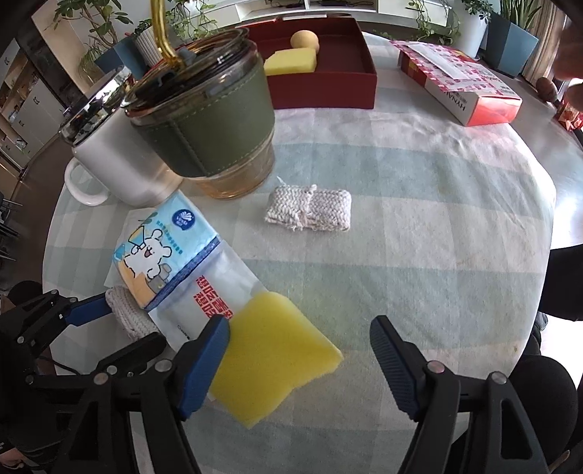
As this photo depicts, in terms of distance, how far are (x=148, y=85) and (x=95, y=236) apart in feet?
0.69

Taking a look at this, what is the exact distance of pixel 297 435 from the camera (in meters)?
0.11

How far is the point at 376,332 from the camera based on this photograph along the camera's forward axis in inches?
3.83

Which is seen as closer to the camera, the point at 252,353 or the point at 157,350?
the point at 252,353

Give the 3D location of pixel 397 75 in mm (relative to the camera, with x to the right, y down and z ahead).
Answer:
(131, -209, 233)

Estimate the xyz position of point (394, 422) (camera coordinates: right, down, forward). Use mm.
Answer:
(62, 111, 103)

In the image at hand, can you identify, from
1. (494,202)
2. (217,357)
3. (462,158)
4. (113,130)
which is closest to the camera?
(217,357)

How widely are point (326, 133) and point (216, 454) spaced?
0.886ft

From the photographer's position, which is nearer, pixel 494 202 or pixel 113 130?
pixel 113 130

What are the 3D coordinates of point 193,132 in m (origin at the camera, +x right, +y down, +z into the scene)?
(-0.050, -0.054, 0.108)

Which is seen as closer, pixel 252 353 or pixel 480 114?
pixel 252 353

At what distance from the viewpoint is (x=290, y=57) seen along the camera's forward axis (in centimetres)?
23.1

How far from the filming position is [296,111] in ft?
0.72

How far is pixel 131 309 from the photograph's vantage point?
140 mm

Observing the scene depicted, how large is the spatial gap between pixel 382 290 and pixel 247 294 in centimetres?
8.5

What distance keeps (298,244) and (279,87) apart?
0.15 metres

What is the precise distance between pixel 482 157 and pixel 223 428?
0.31 metres

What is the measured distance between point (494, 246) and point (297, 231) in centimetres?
15.4

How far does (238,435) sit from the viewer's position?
11.2 cm

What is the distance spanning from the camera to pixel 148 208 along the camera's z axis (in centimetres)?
19.3

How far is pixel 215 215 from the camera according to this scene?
0.18 m

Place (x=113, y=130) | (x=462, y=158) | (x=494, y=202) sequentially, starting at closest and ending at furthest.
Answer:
(x=113, y=130) < (x=494, y=202) < (x=462, y=158)

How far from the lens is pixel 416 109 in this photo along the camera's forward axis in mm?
202
